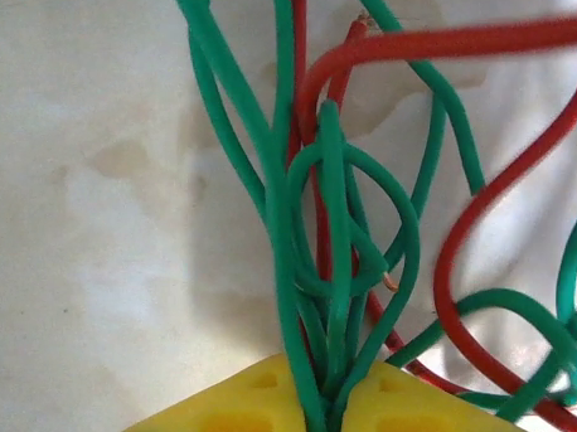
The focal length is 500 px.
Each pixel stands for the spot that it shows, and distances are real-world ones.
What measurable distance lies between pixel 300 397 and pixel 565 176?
7.6 centimetres

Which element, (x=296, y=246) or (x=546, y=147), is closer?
(x=296, y=246)

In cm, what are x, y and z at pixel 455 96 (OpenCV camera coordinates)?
(3.4, -2.4, 9.9)

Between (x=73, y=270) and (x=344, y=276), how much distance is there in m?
0.052

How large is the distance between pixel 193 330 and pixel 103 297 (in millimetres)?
18

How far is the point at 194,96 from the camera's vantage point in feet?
0.314

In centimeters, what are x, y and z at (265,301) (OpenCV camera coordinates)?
(-0.4, 1.7, 9.9)

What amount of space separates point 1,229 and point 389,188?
71 mm

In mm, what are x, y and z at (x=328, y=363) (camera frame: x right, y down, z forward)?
(6, 23, 79)

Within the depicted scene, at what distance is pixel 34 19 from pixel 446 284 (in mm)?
93

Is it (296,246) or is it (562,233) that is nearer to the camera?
(296,246)

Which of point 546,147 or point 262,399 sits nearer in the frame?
point 262,399

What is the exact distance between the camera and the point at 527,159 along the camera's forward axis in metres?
0.100

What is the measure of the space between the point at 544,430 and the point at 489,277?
37mm

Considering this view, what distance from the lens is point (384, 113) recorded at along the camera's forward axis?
0.100 m

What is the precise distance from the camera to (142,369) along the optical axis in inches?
3.80

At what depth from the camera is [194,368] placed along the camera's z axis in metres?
0.098

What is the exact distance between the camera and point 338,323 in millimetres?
77

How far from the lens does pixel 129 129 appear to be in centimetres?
9.5

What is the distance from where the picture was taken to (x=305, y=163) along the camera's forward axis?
0.253 feet

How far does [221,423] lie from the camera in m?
0.072
